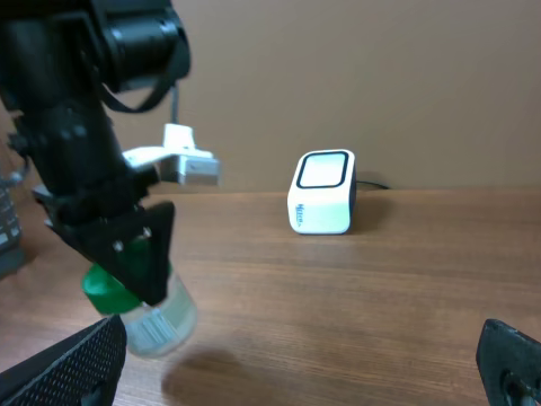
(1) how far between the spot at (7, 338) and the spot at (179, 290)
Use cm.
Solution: Roughly 28.0 cm
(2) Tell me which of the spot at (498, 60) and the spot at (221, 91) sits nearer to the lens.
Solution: The spot at (498, 60)
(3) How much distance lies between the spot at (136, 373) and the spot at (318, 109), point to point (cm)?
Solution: Roughly 45.2 cm
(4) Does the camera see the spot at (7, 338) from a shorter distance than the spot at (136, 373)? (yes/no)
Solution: No
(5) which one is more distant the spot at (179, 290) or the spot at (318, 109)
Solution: The spot at (318, 109)
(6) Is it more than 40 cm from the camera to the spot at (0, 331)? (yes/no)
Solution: Yes
